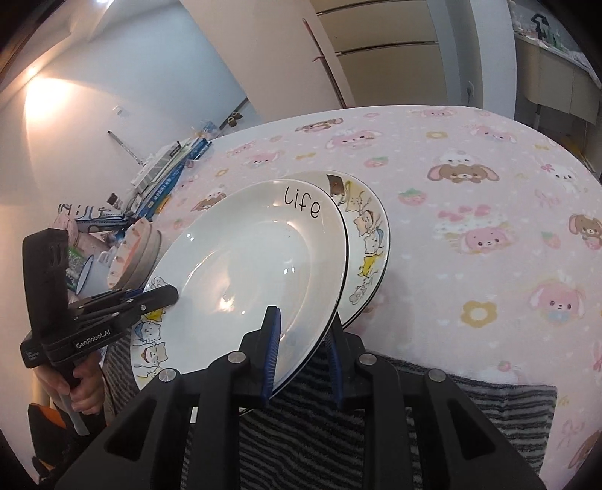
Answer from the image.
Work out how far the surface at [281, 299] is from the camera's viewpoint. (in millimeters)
159 mm.
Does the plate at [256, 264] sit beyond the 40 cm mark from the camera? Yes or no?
no
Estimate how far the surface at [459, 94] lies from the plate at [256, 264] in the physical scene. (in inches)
roughly 72.8 in
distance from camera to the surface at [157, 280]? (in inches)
Roughly 8.1 in from the viewpoint.
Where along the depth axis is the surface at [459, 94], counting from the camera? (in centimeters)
Around 104.7 cm.
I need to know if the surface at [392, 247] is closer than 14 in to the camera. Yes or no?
yes
